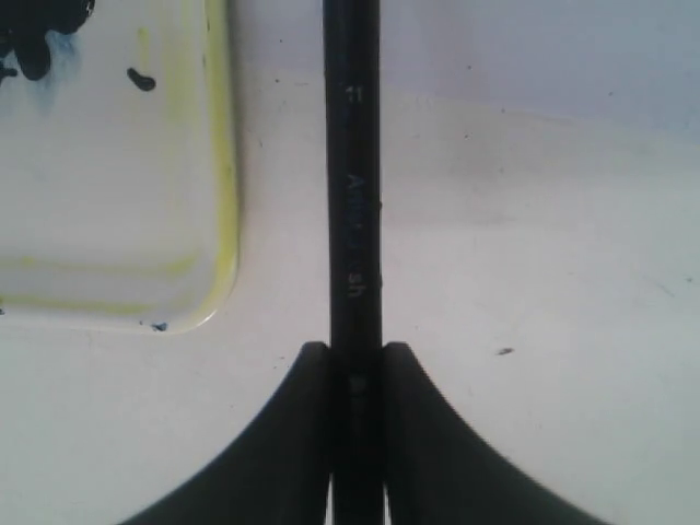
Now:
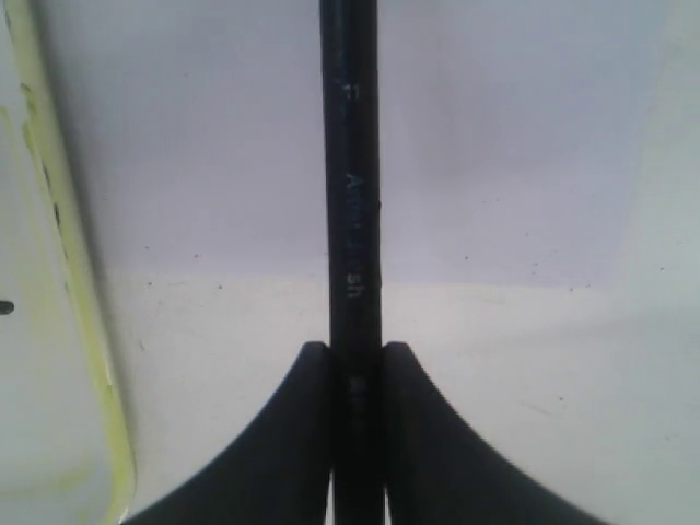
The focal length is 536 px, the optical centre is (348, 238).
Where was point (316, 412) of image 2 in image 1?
on the gripper
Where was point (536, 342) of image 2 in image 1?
[673, 206]
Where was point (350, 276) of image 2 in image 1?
moved
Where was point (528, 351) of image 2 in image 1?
[662, 215]
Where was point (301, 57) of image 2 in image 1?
out of view
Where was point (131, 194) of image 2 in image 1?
out of view
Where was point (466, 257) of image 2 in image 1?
[610, 93]
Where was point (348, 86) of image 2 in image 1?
moved
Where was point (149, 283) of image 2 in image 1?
[275, 83]
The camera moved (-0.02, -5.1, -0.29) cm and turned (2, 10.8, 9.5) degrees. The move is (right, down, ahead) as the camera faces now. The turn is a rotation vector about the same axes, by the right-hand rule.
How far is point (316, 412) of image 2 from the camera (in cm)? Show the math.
Match in image 1: it moves with the camera, so can't triangulate
Depth ≈ 8.8 cm
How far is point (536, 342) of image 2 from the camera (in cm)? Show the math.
Match in image 1: (673, 206)
Lens distortion: small
Without the rotation = (673, 206) rotated by (-2, -10.8, -9.5) degrees = (540, 186)
Disparity in y = 186 - 342 = -156 px
Pixels from centre = 186 - 238 = -52 px
Depth = (focal length × move down - pixels from centre × move ahead) / disparity = (536 × (-5.1) - (-52) × (-0.29)) / (-156) = (-2733.6 - 15.08) / (-156) = -2748.68 / (-156) = 17.6 cm
